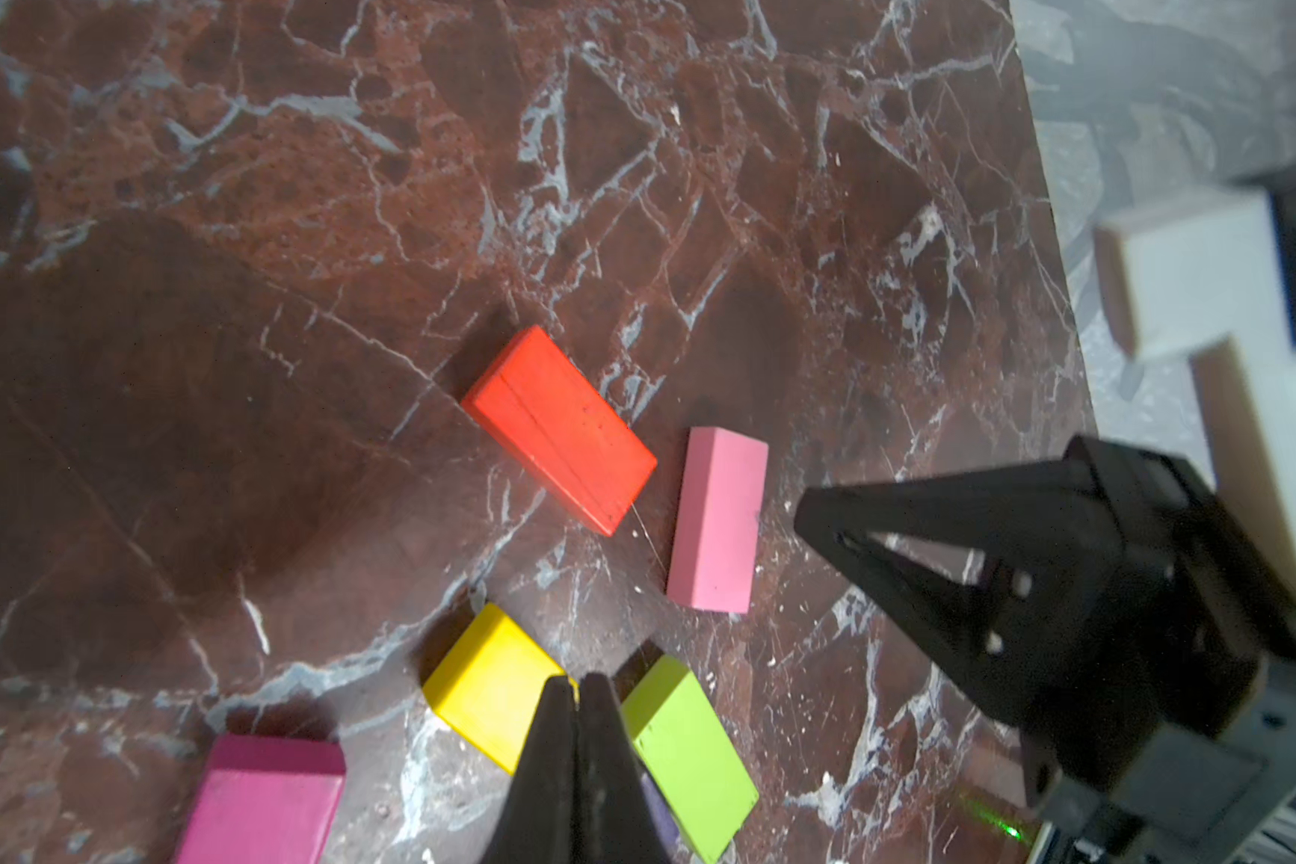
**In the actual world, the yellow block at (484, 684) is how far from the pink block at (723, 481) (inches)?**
4.0

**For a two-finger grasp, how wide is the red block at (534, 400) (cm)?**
3.1

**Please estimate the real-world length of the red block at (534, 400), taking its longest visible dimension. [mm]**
61

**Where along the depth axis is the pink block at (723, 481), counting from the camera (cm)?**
18.3

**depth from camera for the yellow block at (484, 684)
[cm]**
13.7

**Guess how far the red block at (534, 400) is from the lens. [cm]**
14.6

